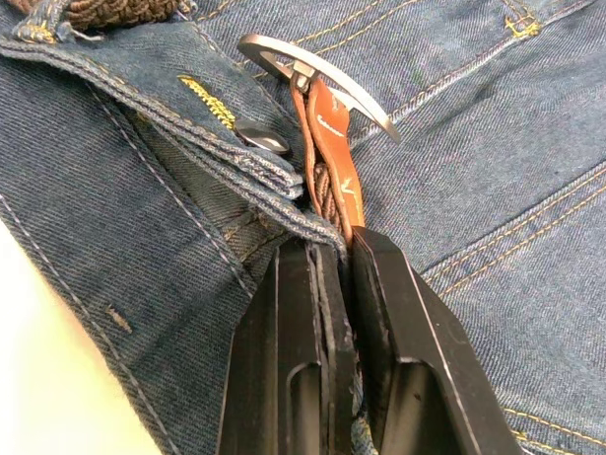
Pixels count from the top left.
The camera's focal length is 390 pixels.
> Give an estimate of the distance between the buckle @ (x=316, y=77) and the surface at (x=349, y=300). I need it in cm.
~5.6 centimeters
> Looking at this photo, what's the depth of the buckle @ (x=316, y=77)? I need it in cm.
~9.7 centimeters
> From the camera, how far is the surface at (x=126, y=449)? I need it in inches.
~3.4 inches
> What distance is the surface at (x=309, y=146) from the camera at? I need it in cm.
~9.0 centimeters
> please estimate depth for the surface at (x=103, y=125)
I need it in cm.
~10.4 centimeters
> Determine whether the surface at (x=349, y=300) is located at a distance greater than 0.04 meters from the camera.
Yes
